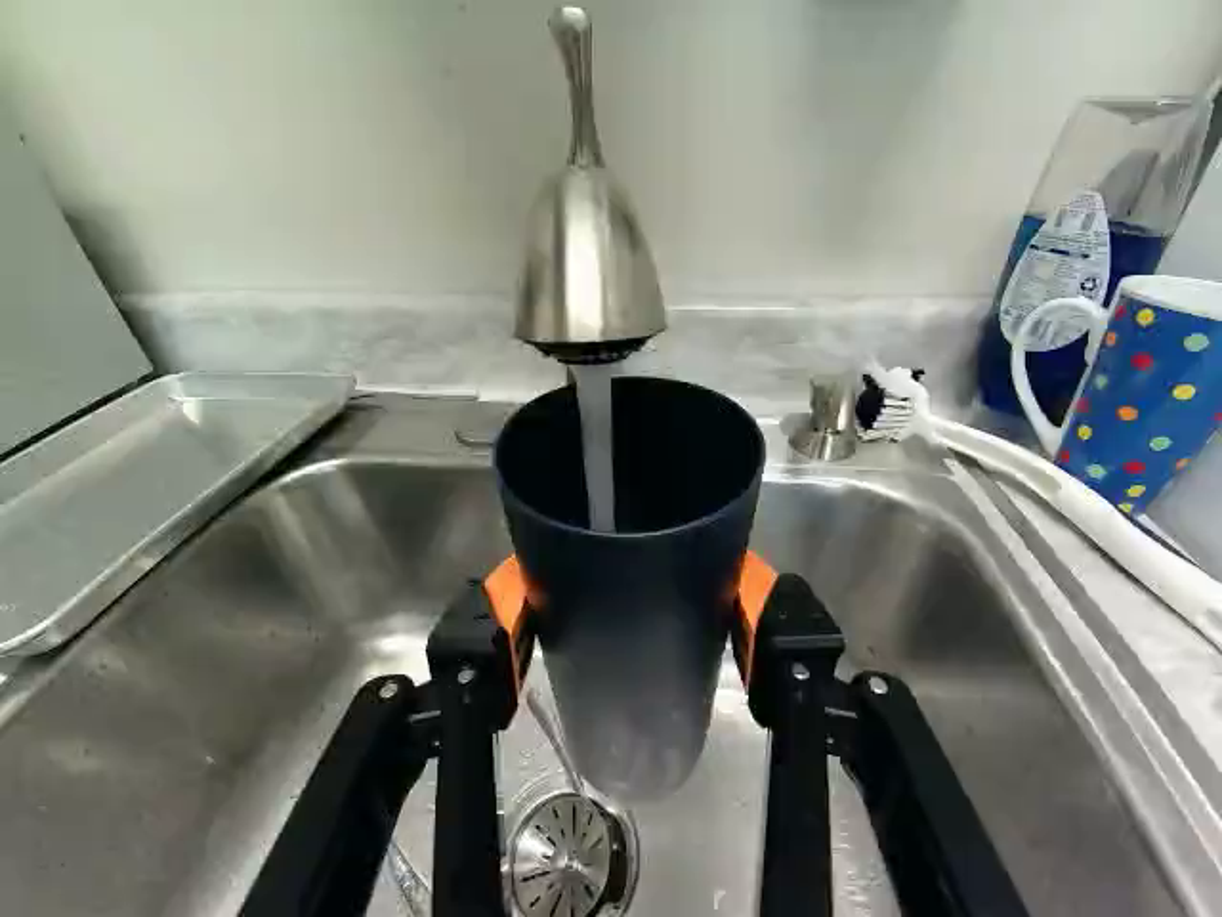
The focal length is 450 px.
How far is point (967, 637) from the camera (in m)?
0.278
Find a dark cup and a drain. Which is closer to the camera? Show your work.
Dark cup: at (634, 600), depth ≈ 11.0 cm
Drain: at (569, 864), depth ≈ 34.0 cm
Compare the depths: 11.0 < 34.0
Closer: dark cup
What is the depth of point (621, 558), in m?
0.102
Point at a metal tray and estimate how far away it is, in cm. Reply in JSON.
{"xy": [111, 491], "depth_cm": 35.2}
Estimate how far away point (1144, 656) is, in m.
0.225
